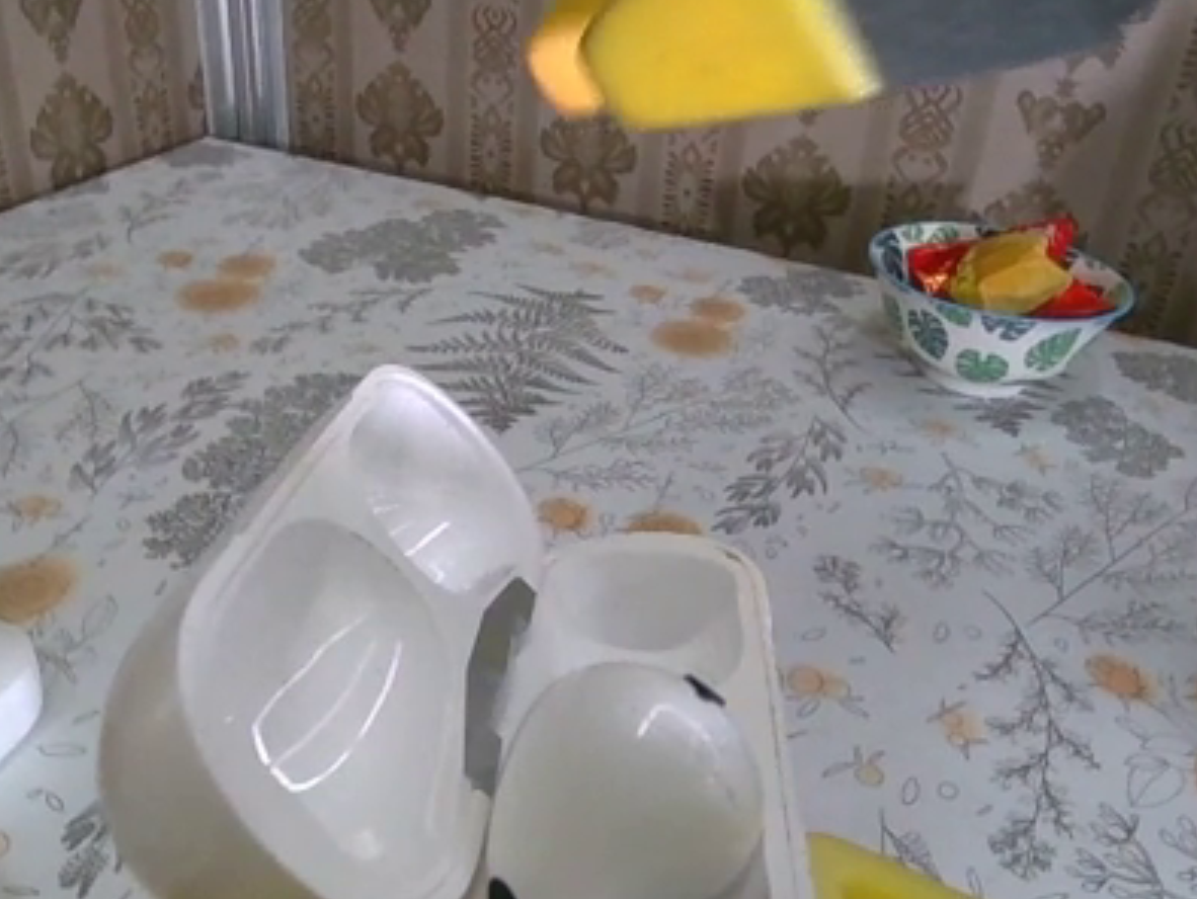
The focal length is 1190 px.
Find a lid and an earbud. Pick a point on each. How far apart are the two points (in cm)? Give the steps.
Lid: at (296, 806), depth ≈ 6.3 cm
Earbud: at (627, 806), depth ≈ 6.9 cm
Difference in the image plane ≈ 1.8 cm
Depth difference = 6.9 - 6.3 = 0.6 cm
Total distance = sqrt(difference in the image plane^2 + depth difference^2) = sqrt(1.8^2 + 0.6^2) = 1.9 cm
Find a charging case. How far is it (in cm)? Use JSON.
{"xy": [317, 703], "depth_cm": 6.9}
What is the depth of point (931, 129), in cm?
68.7
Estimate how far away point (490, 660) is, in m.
0.087
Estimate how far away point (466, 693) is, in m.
0.082
